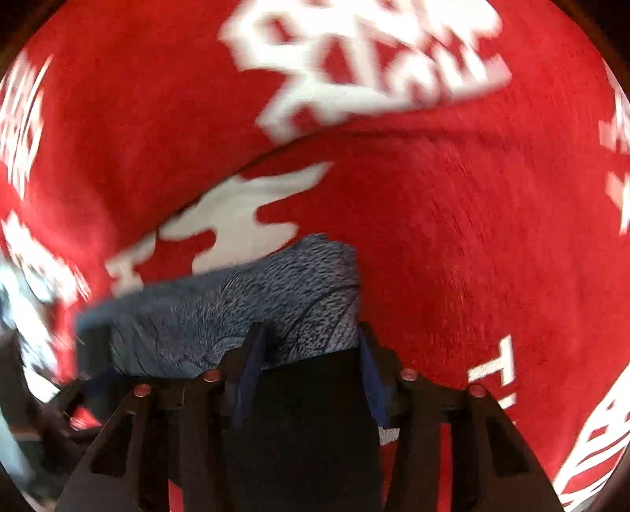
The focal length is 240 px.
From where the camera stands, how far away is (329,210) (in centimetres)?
15.7

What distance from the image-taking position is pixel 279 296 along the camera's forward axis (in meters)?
0.134

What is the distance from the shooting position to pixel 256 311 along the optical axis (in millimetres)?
138

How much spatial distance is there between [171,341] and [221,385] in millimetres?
122

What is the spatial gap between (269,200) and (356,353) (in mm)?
120

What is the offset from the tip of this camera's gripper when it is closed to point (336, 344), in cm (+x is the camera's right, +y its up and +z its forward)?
(1.2, -0.4, -1.3)

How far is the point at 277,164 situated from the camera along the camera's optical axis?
6.93 inches

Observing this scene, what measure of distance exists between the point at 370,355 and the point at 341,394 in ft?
0.100

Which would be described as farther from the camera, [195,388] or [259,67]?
[259,67]

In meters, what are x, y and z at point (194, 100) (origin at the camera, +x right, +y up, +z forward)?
(-0.088, 0.123, 0.135)

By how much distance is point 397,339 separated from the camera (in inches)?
5.28

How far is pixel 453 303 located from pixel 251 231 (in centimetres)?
14.5

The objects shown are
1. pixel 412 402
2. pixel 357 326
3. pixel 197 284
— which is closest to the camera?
pixel 412 402

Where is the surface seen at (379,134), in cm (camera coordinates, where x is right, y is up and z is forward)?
(4.9, 9.4, 15.2)

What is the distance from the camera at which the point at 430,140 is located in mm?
139

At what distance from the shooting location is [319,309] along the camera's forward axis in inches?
4.85

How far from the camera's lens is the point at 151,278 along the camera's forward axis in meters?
0.203

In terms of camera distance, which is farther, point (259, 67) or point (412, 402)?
point (259, 67)

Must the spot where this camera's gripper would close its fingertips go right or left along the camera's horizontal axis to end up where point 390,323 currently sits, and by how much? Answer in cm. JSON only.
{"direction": "right", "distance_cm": 4.7}

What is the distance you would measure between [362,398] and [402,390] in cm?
4.0

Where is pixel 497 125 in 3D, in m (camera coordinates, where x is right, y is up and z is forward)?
(0.146, 0.108, 0.123)

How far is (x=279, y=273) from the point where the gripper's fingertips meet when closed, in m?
0.037

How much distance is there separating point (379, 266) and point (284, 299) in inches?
2.38

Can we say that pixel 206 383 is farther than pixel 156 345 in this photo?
No

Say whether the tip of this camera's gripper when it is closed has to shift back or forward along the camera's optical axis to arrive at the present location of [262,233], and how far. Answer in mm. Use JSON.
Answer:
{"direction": "forward", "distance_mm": 39}

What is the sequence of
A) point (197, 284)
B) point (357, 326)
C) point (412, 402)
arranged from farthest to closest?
1. point (197, 284)
2. point (357, 326)
3. point (412, 402)

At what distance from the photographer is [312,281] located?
130mm
